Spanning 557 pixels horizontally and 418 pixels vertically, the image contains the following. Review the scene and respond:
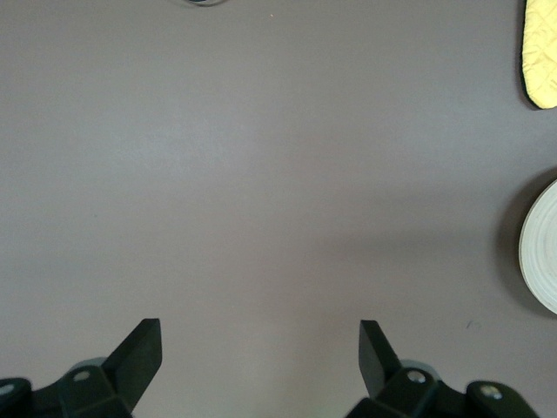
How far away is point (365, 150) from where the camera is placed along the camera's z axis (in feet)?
2.008

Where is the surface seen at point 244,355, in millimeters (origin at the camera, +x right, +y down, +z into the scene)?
(-75, 287, 675)

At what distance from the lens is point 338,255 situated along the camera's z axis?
0.640 meters

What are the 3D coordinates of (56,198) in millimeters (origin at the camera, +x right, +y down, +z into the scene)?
(-431, -26, 641)

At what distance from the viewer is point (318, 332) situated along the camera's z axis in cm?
66.4

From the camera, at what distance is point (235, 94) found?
604 millimetres

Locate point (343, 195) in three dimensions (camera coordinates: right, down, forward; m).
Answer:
(0.114, -0.032, 0.624)

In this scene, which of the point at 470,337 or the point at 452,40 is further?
the point at 470,337

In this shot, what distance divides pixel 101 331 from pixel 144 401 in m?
0.173

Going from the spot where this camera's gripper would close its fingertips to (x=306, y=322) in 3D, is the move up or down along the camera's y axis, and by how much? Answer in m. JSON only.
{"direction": "down", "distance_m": 0.153}

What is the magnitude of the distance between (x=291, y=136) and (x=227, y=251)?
0.247 m

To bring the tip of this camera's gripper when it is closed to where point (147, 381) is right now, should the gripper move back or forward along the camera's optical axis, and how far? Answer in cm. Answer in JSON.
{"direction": "back", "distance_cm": 3.1}

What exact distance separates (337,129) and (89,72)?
1.513ft

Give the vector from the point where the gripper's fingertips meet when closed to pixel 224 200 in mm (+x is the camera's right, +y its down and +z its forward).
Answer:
(-95, -85, 467)

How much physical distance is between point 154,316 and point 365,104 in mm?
573

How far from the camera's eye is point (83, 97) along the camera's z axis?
2.011 feet

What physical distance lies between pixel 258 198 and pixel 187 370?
38.3 centimetres

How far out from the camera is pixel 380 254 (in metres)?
0.638

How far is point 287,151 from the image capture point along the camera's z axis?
615 mm

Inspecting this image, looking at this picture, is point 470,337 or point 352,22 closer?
point 352,22

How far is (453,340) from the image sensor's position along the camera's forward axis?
0.659 m

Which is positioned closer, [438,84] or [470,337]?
[438,84]

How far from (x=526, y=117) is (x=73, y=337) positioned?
3.160ft

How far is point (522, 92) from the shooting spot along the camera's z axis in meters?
0.592

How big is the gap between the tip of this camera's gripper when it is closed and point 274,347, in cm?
54.7
